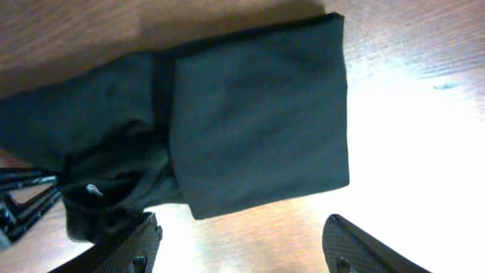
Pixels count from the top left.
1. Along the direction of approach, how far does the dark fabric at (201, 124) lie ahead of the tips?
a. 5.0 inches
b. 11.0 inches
a
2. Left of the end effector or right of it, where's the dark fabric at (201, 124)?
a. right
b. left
b
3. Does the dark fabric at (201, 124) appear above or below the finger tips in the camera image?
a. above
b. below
a
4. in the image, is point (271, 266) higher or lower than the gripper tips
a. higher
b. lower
b
